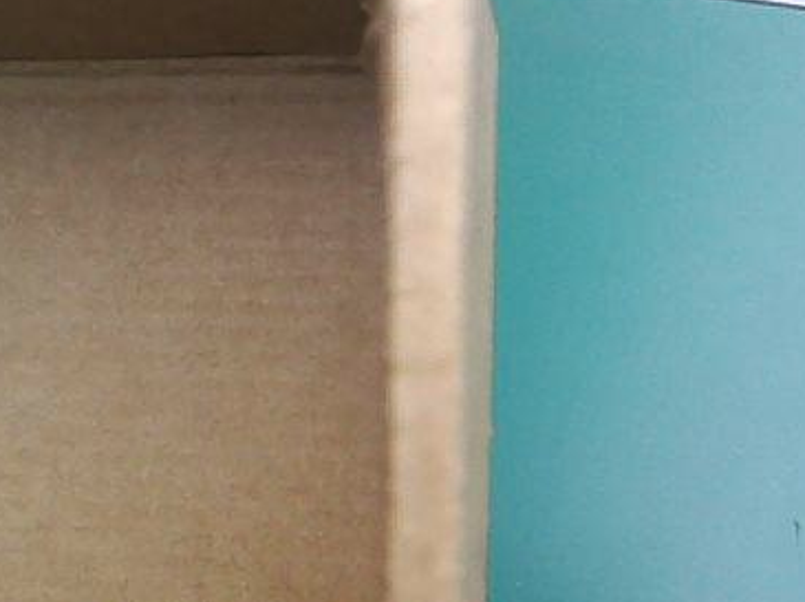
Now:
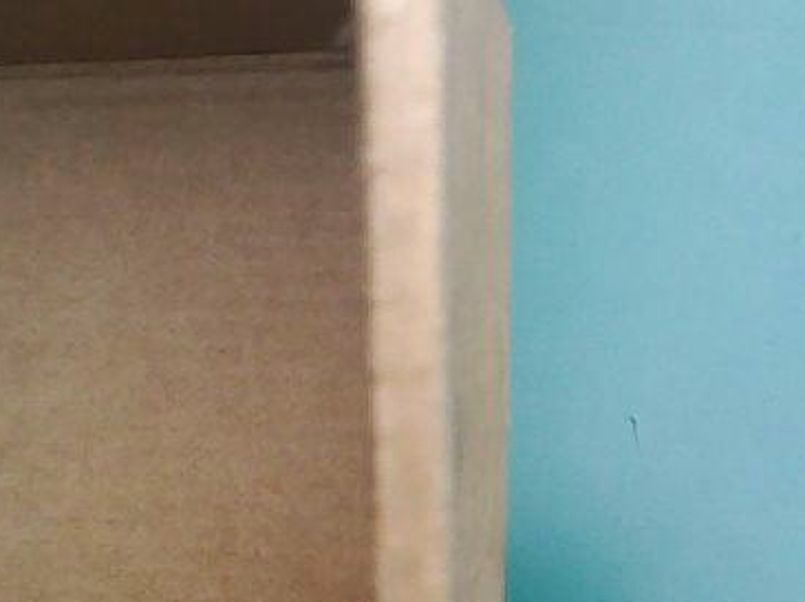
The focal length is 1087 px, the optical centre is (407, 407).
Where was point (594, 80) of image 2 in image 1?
[788, 179]
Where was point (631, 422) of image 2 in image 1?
[781, 522]
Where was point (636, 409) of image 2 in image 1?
[788, 510]
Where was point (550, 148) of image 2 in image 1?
[734, 239]
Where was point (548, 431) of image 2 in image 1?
[694, 517]
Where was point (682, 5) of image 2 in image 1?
out of view
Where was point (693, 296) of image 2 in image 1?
out of view
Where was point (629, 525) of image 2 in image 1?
out of view
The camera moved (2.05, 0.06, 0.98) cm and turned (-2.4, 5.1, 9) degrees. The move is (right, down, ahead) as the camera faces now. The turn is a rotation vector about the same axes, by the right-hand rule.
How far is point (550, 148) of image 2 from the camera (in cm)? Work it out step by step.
Match in image 1: (734, 239)
Lens distortion: small
With the camera's turn undone = (734, 239) rotated by (2.4, -5.1, -9) degrees = (600, 155)
Parallax in x = 600 − 550 = 50 px
Pixels from centre = 600 − 407 = 193 px
Depth = (focal length × move right − pixels from centre × move ahead) ÷ parallax = (1087 × 2.05 − 193 × 0.98) ÷ 50 = (2228.35 − 189.14) ÷ 50 = 2039.21 ÷ 50 = 40.8 cm
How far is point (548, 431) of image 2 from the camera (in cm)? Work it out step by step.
Match in image 1: (694, 517)
Lens distortion: small
With the camera's turn undone = (694, 517) rotated by (2.4, -5.1, -9) degrees = (602, 432)
Parallax in x = 602 − 548 = 54 px
Pixels from centre = 602 − 407 = 195 px
Depth = (focal length × move right − pixels from centre × move ahead) ÷ parallax = (1087 × 2.05 − 195 × 0.98) ÷ 54 = (2228.35 − 191.1) ÷ 54 = 2037.25 ÷ 54 = 37.7 cm
